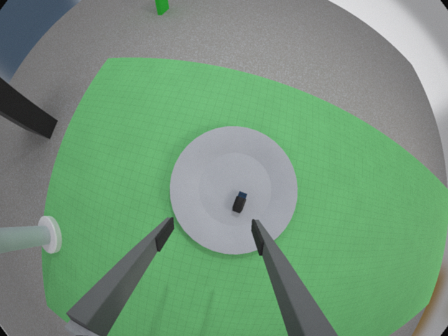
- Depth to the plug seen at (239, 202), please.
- 27.5cm
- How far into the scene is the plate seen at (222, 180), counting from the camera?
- 29.1cm
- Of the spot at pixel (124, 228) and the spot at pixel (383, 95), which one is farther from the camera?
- the spot at pixel (383, 95)
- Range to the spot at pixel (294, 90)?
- 35.3cm
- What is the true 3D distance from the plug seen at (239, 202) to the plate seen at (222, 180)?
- 4.9cm
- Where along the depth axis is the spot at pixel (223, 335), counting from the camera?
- 22.6cm
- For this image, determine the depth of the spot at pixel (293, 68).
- 116.0cm
